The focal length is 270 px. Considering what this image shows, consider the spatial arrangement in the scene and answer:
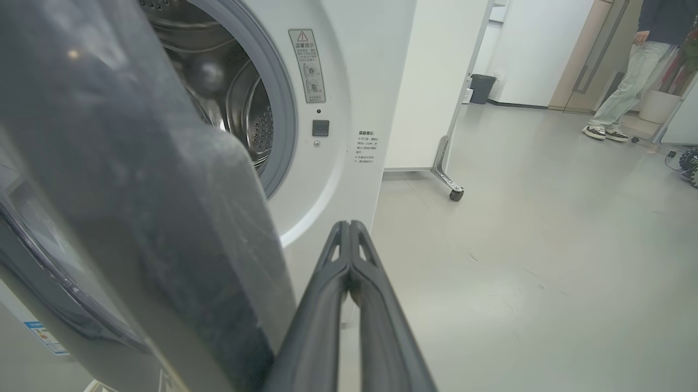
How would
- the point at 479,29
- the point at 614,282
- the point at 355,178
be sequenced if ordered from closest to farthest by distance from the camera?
the point at 355,178, the point at 614,282, the point at 479,29

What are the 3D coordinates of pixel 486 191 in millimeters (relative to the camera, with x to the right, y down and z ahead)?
(641, 10, 1238)

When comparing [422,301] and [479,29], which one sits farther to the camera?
[479,29]

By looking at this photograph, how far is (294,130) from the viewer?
33.4 cm

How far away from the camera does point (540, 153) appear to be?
69.02 inches

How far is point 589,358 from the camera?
1.930 ft

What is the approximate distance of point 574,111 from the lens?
10.183ft

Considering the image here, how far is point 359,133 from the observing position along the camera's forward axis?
338mm

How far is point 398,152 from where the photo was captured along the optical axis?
1141mm

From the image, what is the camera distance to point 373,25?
0.275 metres

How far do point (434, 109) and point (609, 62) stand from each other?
326.5cm

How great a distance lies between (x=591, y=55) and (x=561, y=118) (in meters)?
0.835

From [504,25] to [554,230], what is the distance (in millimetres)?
2542

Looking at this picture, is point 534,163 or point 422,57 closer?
point 422,57

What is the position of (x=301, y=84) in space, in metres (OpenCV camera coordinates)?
(-0.053, -0.121, 0.308)

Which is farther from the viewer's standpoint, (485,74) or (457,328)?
(485,74)

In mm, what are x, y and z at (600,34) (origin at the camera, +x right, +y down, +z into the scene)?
(2673, -1647, 2690)

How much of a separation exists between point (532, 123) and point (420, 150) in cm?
194.8

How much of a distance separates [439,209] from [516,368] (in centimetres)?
59.2

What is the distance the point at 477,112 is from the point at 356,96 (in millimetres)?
2700

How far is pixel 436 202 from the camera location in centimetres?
110.9

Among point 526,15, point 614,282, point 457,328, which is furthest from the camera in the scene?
point 526,15

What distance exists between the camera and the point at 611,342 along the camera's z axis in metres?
0.628
